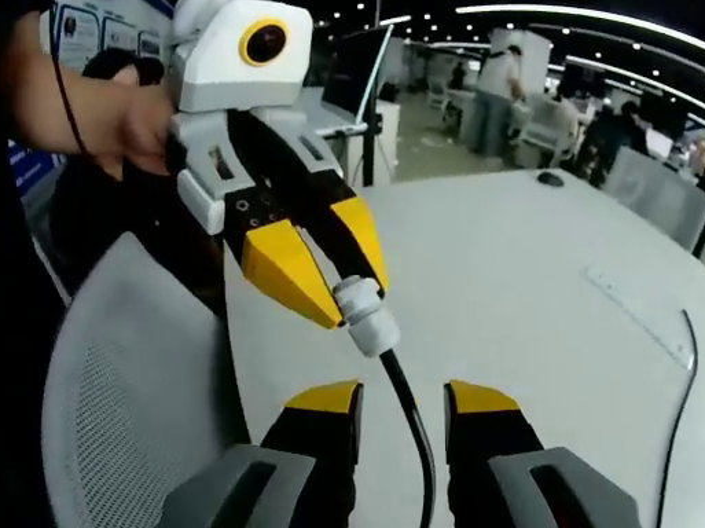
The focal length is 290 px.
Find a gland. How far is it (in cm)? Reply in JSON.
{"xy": [363, 310], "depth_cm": 11.1}
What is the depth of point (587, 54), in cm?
376.4
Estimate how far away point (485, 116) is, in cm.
319.5
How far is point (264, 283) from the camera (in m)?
0.108
